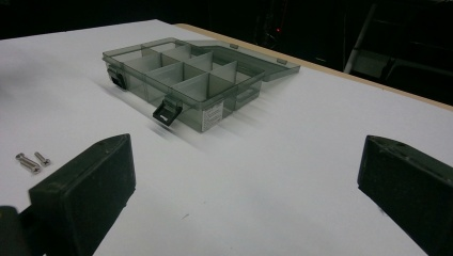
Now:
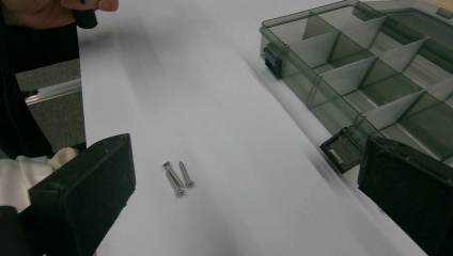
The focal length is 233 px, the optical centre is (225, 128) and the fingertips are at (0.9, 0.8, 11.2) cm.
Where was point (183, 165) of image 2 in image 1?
[39, 153]
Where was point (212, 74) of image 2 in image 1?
[65, 95]
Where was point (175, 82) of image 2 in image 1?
[27, 105]
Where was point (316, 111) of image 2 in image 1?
[153, 101]
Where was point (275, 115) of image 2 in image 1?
[123, 111]
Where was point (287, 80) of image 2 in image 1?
[133, 90]
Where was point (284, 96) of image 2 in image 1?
[130, 99]
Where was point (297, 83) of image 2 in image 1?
[140, 90]
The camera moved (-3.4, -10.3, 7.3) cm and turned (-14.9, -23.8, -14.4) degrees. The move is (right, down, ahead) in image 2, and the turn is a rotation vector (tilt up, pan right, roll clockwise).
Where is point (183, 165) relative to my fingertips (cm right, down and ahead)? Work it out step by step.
Match in image 1: (39, 153)
Lens distortion: small
Corrected for the turn = (39, 153) rotated by (14.9, 23.8, 14.4) degrees = (167, 64)
Disparity in y = 64 - 165 = -101 px
Pixels from centre = 64 - 128 = -64 px
Depth = (focal length * move down - pixels from centre * move ahead) / disparity = (233 * (-10.3) - (-64) * 7.3) / (-101) = (-2399.9 - (-467.2)) / (-101) = -1932.7 / (-101) = 19.1 cm
Right of the camera = (x - centre x) * depth / focal length = (183 - 225) * 19.1 / 233 = -3.4 cm
Down from the camera = (y - centre y) * depth / focal length = (165 - 128) * 19.1 / 233 = 3.0 cm
From the fingertips = (right, down, depth) - fingertips = (-3.4, 3.0, 19.1) - (0.9, 0.8, 11.2) = (-4.3, 2.2, 7.9) cm
If I closed now, would that point be between the fingertips? no
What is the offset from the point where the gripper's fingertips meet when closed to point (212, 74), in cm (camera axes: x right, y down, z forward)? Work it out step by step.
Match in image 1: (65, 95)
Lens distortion: small
Corrected for the turn = (65, 95) rotated by (14.9, 23.8, 14.4) degrees = (192, 15)
Disparity in y = 15 - 74 = -59 px
Pixels from centre = 15 - 128 = -113 px
Depth = (focal length * move down - pixels from centre * move ahead) / disparity = (233 * (-10.3) - (-113) * 7.3) / (-59) = (-2399.9 - (-824.9)) / (-59) = -1575 / (-59) = 26.7 cm
Right of the camera = (x - centre x) * depth / focal length = (212 - 225) * 26.7 / 233 = -1.5 cm
Down from the camera = (y - centre y) * depth / focal length = (74 - 128) * 26.7 / 233 = -6.2 cm
From the fingertips = (right, down, depth) - fingertips = (-1.5, -6.2, 26.7) - (0.9, 0.8, 11.2) = (-2.4, -7.0, 15.5) cm
If I closed now, would that point be between the fingertips? no
